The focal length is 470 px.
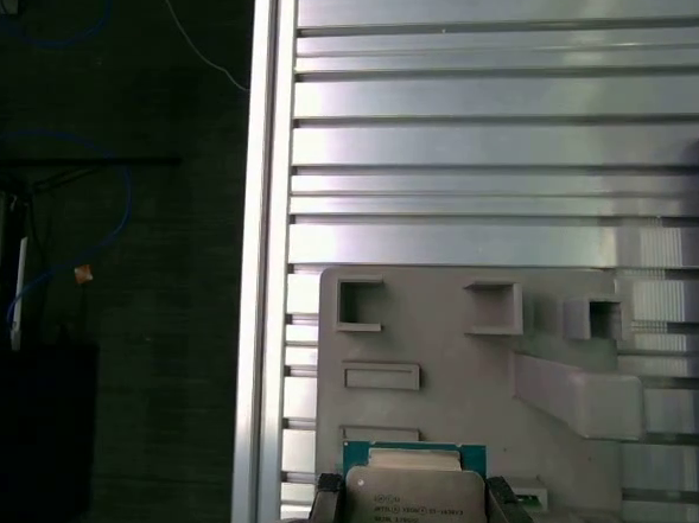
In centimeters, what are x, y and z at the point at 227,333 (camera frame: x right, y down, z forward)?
(-31.8, 18.8, 121.0)

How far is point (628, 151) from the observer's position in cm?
36.2

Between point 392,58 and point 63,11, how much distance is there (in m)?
1.423

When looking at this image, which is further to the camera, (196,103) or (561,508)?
(196,103)

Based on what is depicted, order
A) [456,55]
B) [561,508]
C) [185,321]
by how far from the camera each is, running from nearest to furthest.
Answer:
1. [561,508]
2. [456,55]
3. [185,321]

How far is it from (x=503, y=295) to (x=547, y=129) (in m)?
0.139

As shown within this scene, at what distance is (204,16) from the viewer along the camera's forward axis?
4.323 ft

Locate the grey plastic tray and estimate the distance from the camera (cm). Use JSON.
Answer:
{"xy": [458, 359], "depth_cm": 34.7}

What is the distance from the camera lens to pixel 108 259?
1263 millimetres

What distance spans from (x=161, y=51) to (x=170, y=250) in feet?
1.868

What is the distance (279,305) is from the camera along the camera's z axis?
1.204ft

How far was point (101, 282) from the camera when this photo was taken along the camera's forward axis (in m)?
1.256

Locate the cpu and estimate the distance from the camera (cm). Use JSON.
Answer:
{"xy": [414, 509], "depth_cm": 12.9}

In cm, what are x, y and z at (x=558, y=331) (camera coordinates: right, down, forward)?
(15.3, 5.1, 34.4)

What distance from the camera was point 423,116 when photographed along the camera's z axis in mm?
379

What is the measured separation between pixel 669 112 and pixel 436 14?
197mm

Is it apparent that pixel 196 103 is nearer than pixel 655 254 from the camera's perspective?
No

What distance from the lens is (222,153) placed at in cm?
126.7

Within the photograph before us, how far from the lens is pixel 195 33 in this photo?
1.314 metres
